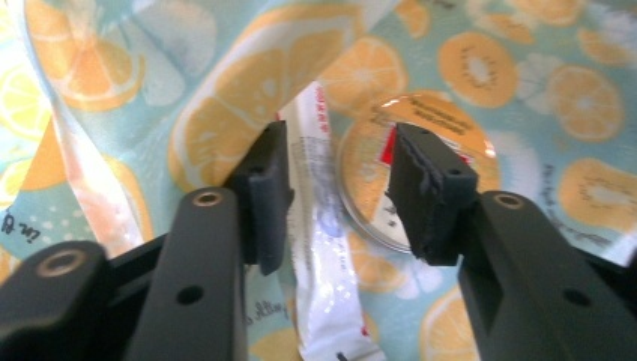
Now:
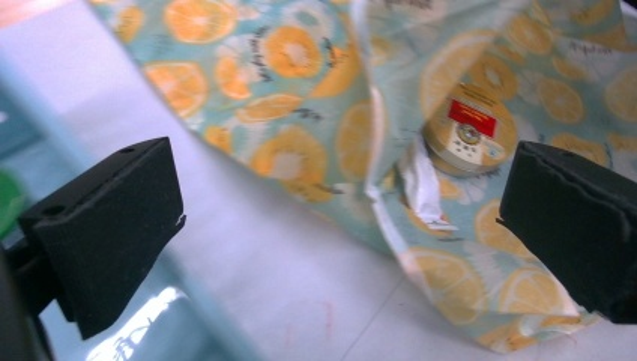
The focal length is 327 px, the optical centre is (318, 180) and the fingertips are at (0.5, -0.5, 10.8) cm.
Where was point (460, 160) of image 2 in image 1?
[389, 238]
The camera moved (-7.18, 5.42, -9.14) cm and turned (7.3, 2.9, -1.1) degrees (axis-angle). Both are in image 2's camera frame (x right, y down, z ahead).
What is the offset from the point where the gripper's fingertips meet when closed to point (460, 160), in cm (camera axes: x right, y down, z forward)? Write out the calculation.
In image 1: (389, 238)
Lens distortion: small
Without the rotation = (389, 238) rotated by (-7.3, -2.9, 1.1) degrees = (372, 283)
Shift in y = 283 - 160 = 123 px
Pixels from centre = 283 - 180 = 103 px
Depth = (focal length * move down - pixels from centre * move ahead) / shift = (327 * 5.42 - 103 * (-9.14)) / 123 = (1772.34 - (-941.42)) / 123 = 2713.76 / 123 = 22.1 cm
Right of the camera = (x - centre x) * depth / focal length = (460 - 318) * 22.1 / 327 = 9.6 cm
Down from the camera = (y - centre y) * depth / focal length = (160 - 180) * 22.1 / 327 = -1.4 cm
Offset = (right, down, depth) - fingertips = (9.6, -1.4, 22.1) - (0.5, -0.5, 10.8) = (9.1, -0.9, 11.3) cm
Would closing now pinch that exact spot? no
